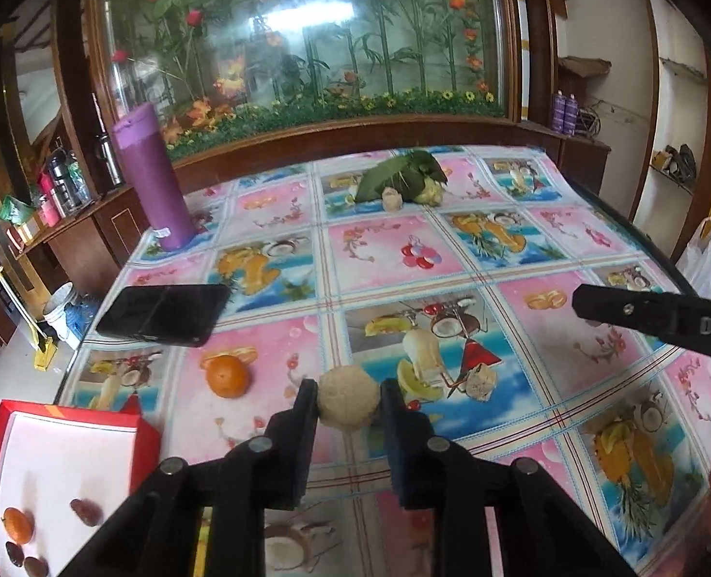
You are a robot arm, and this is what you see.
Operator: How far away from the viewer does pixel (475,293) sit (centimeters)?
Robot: I'd say 25.4 centimeters.
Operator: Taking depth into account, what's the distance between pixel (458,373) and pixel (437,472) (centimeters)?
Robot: Somewhere around 13.8 centimeters.
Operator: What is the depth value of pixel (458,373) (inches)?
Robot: The depth is 7.7 inches.
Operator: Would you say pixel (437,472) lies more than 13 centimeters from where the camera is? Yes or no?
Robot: No
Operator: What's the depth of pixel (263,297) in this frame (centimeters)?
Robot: Depth: 27.6 centimeters.
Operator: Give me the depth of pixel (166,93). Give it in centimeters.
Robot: I'd say 88.0 centimeters.
